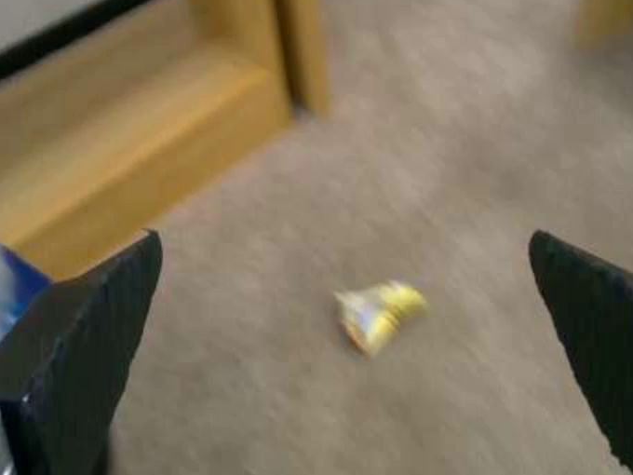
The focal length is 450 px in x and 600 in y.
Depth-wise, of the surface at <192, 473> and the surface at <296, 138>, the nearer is the surface at <192, 473>.
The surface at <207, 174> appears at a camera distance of 77.2cm.
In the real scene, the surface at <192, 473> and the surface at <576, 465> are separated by 42.5cm, point to point.
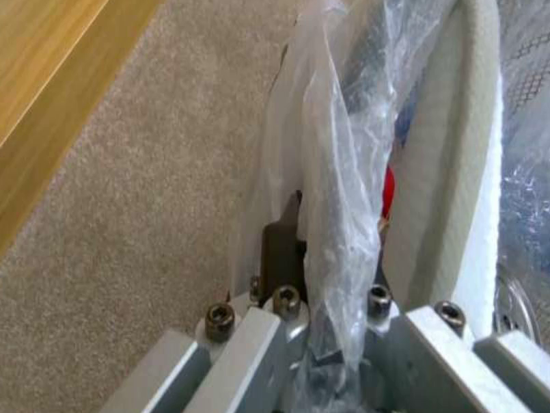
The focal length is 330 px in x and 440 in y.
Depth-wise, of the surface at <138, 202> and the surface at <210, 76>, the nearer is the surface at <138, 202>.
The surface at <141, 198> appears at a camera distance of 39.7cm.
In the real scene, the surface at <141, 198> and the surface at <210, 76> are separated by 17.3cm, point to point.
